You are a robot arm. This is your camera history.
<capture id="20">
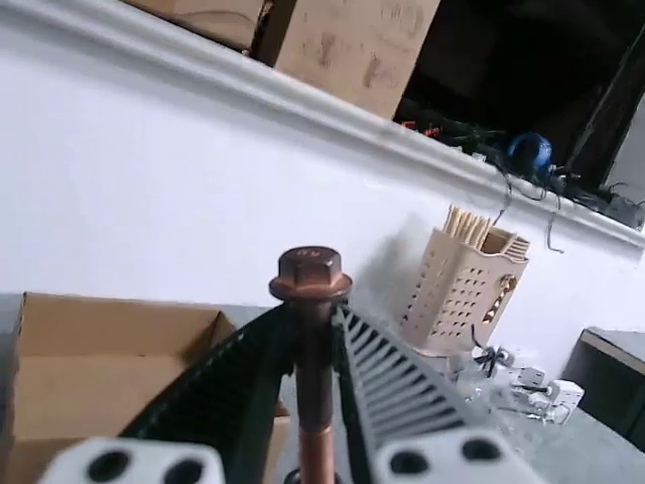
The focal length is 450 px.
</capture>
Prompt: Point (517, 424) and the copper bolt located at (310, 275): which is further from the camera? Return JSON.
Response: {"value": "point (517, 424)"}

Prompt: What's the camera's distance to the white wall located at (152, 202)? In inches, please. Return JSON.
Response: {"value_in": 18}

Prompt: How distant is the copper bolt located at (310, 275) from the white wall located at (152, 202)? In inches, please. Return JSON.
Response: {"value_in": 15}

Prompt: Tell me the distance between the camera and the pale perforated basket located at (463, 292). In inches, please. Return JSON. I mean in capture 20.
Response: {"value_in": 24}

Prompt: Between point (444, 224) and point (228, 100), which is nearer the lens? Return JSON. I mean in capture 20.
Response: {"value": "point (228, 100)"}

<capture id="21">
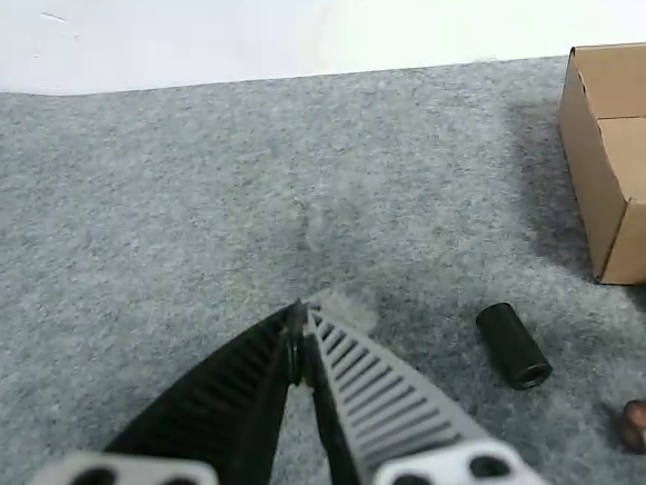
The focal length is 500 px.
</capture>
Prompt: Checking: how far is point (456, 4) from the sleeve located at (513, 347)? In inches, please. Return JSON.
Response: {"value_in": 12}

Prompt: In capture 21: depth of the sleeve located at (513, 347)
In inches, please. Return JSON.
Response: {"value_in": 8}

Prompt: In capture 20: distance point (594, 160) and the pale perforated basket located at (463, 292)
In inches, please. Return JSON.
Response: {"value_in": 28}

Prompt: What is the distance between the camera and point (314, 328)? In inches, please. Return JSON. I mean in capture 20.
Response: {"value_in": 5}

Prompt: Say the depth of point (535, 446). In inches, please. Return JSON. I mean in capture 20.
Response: {"value_in": 18}

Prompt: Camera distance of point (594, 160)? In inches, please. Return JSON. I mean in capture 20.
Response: {"value_in": 43}

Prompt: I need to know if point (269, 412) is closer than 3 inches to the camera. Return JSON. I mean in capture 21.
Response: {"value": false}

